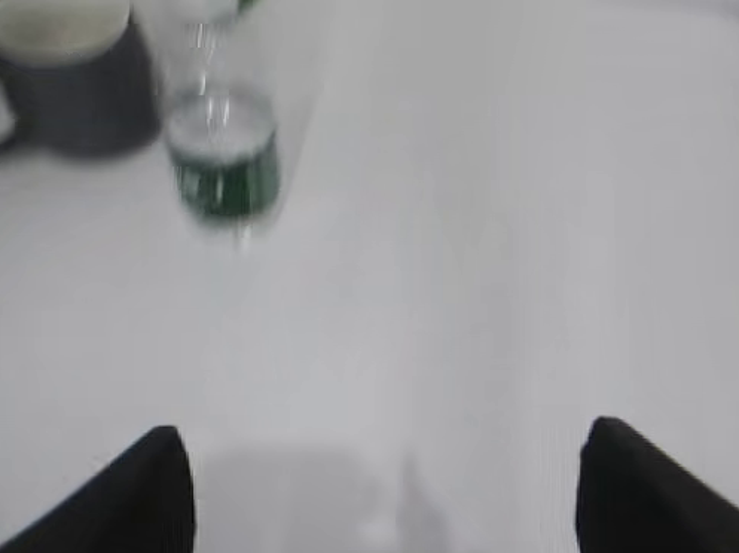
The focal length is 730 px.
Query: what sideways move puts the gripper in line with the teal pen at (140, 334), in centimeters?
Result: not visible
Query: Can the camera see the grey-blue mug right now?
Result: yep
